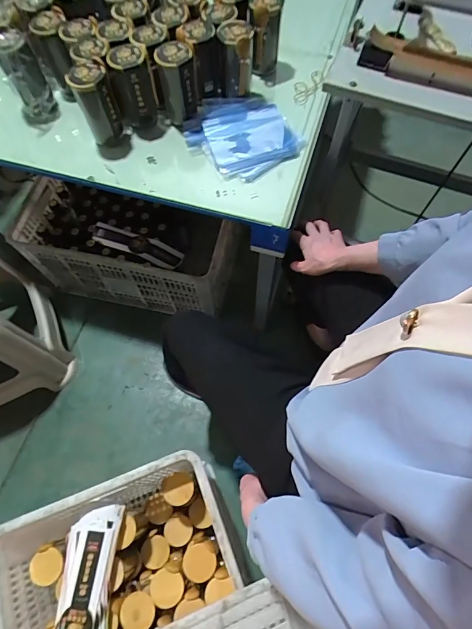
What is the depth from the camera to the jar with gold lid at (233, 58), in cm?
79.7
